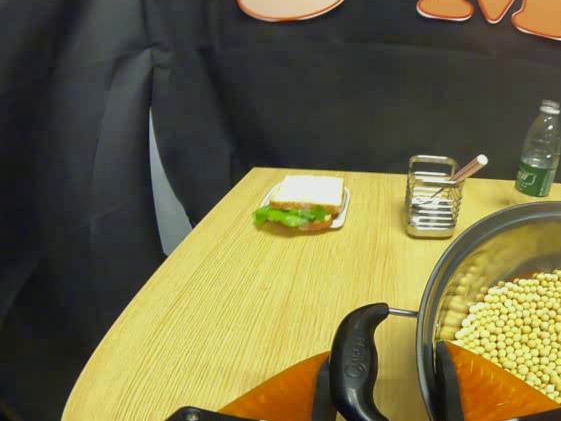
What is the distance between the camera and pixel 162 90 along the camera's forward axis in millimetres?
675

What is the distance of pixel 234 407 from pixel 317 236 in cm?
38.1

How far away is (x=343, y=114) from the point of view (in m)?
0.662

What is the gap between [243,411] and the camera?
0.288 feet

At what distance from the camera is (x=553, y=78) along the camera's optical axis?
1.491 feet

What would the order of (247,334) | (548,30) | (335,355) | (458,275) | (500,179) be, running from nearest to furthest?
1. (335,355)
2. (458,275)
3. (247,334)
4. (548,30)
5. (500,179)

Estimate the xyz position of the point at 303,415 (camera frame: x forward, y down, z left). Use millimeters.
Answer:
(84, 74, -1)

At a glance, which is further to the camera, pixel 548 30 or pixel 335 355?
pixel 548 30

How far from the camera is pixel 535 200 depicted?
1.253 ft

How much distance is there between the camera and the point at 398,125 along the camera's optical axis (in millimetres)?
637

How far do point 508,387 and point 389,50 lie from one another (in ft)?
2.194

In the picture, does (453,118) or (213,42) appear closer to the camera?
(453,118)

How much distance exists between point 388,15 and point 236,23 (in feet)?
1.126

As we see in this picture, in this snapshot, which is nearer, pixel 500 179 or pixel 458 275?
pixel 458 275

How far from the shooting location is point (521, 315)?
0.161 metres

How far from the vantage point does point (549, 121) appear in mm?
326

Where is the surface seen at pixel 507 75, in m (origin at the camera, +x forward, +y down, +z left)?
(0.494, -0.334, -0.460)

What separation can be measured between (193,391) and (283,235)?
28.6 centimetres

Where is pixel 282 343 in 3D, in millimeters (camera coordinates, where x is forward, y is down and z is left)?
(296, 149, 7)

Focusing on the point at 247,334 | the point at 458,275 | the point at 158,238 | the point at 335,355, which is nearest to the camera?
the point at 335,355

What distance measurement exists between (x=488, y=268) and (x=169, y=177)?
29.46 inches

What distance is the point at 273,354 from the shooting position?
0.931 ft

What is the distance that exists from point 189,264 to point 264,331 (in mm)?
166
